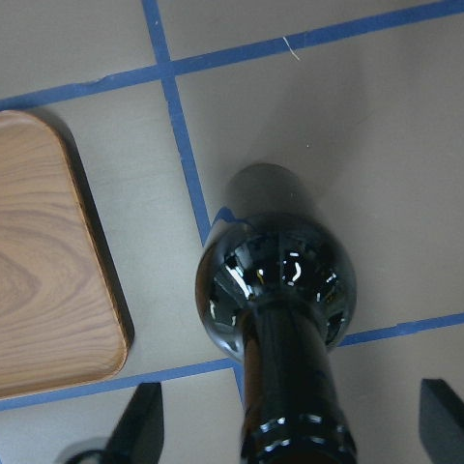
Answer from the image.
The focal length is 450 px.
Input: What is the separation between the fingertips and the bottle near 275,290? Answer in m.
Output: 0.038 m
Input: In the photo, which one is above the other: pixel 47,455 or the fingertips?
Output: the fingertips
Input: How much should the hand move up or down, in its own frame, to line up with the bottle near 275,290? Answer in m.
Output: 0.034 m up
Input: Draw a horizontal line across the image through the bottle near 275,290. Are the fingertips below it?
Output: yes
